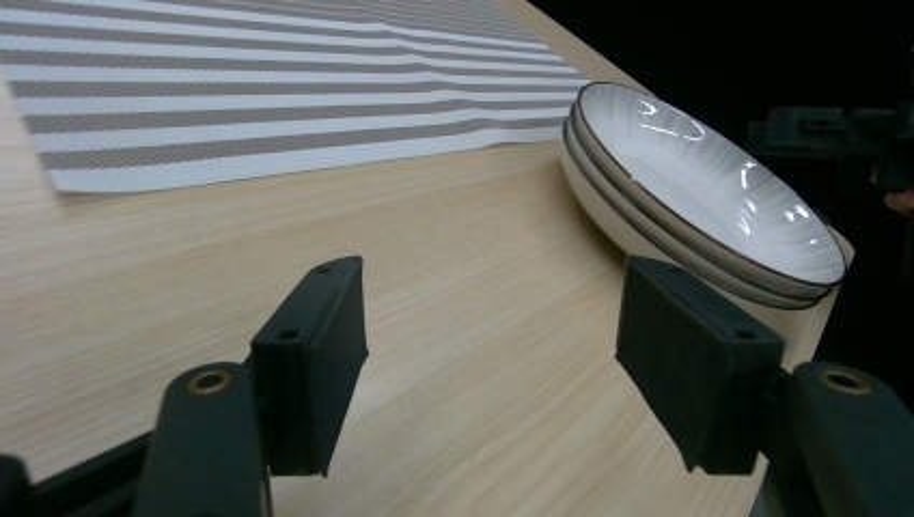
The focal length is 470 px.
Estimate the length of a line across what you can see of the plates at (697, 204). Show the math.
Actual size ≈ 16.4 cm
Edges: (562, 132), (840, 281)
Apparent size = √((840 - 562)² + (281 - 132)²) = 315 px
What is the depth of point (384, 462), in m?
0.136
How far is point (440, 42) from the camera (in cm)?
38.2
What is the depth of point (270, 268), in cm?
16.7
